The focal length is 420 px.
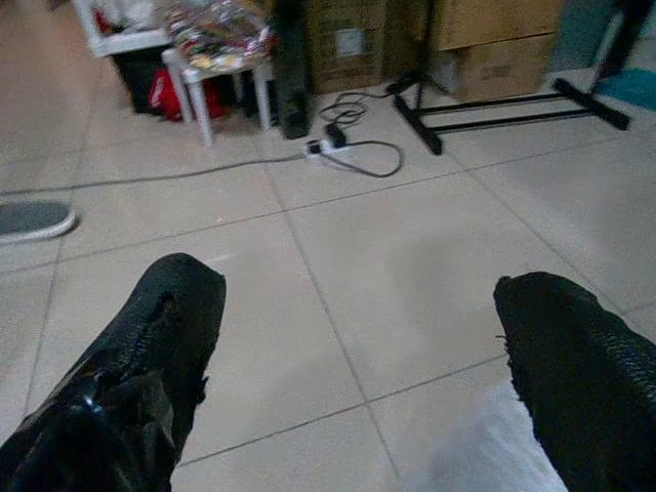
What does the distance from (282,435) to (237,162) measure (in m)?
0.819

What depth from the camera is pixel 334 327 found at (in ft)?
2.690

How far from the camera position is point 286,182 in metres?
1.156

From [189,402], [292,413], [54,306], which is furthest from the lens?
[54,306]

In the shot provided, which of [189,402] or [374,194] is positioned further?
[374,194]

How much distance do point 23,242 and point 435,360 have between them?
3.341ft

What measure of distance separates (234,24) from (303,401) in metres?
0.969

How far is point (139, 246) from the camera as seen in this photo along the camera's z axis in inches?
39.37

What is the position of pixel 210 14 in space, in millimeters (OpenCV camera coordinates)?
(-307, -592, 1066)

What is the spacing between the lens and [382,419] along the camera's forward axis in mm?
687

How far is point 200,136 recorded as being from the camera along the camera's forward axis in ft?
4.471

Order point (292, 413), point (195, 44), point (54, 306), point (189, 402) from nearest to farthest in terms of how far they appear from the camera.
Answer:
point (189, 402), point (292, 413), point (54, 306), point (195, 44)

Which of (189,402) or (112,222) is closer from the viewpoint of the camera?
(189,402)

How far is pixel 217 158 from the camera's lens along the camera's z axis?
1262 millimetres

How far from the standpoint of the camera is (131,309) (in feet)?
0.235

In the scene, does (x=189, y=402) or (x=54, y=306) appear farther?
(x=54, y=306)

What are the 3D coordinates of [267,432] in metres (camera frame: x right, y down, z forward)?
(-0.102, 0.310, 0.680)

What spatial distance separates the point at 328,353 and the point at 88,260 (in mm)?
623

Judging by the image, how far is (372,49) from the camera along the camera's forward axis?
4.916 ft

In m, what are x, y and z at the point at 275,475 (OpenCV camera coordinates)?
(-0.083, 0.354, 0.633)

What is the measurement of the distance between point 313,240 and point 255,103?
70.2 centimetres

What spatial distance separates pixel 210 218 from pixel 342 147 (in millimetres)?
431

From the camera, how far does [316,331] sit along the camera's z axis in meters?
0.815
